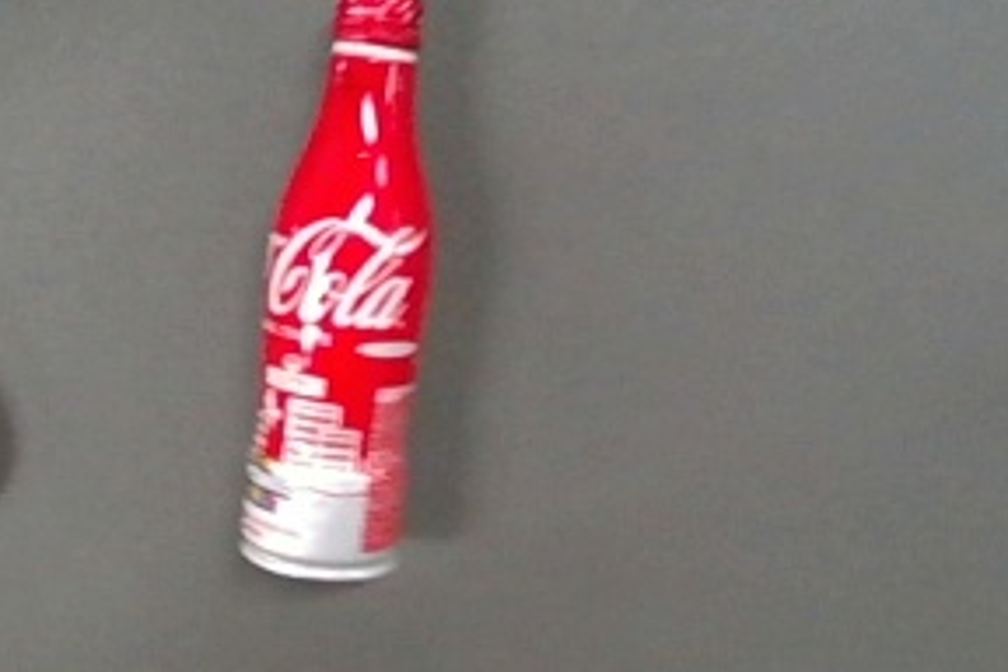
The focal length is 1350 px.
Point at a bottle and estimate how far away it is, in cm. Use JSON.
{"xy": [355, 236], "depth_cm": 41.2}
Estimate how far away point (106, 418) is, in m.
0.479
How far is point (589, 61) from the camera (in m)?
0.449
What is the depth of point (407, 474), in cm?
47.8
